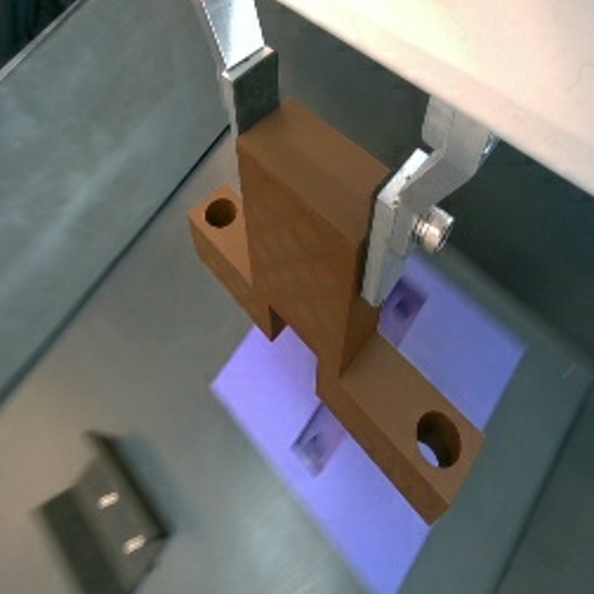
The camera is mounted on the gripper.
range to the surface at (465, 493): 38.5 cm
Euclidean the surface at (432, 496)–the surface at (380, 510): 20.2 cm
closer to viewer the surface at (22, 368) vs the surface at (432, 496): the surface at (432, 496)
